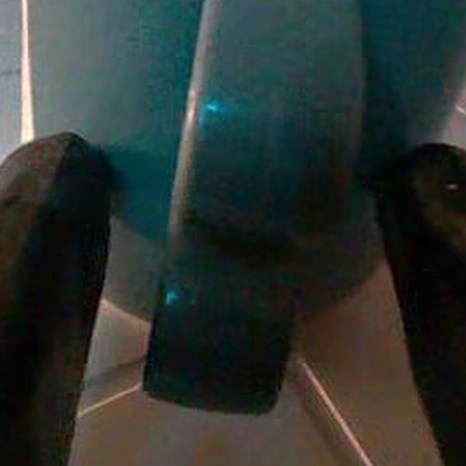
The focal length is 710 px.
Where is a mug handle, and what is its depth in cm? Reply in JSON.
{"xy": [270, 145], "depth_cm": 6.6}
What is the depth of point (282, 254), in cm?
7.1
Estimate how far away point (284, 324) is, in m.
0.073
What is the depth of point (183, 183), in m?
0.069
